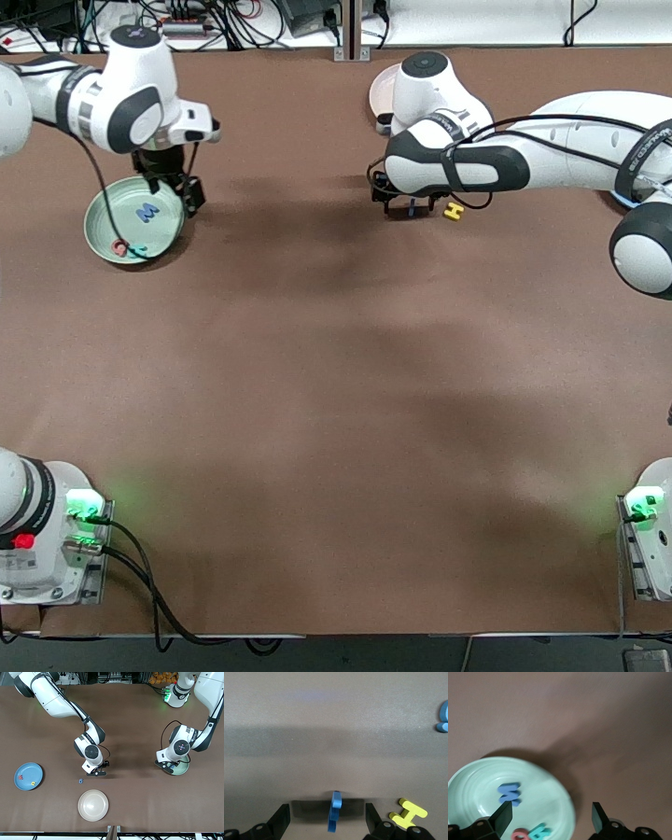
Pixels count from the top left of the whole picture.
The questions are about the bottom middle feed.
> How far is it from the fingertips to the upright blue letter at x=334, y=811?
0.030 m
